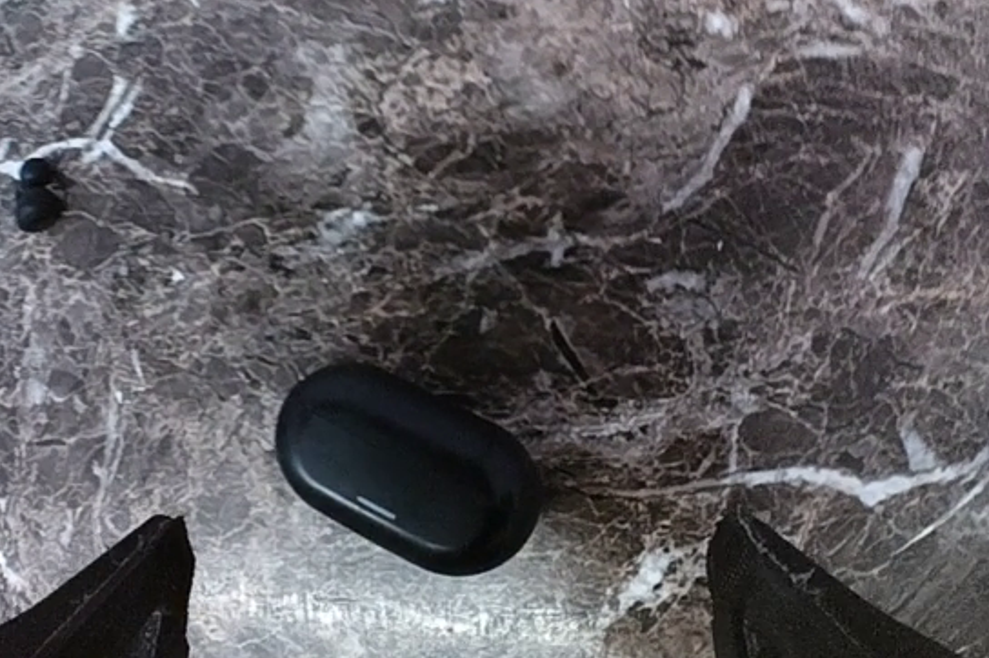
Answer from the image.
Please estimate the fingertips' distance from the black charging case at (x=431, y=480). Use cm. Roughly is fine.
4

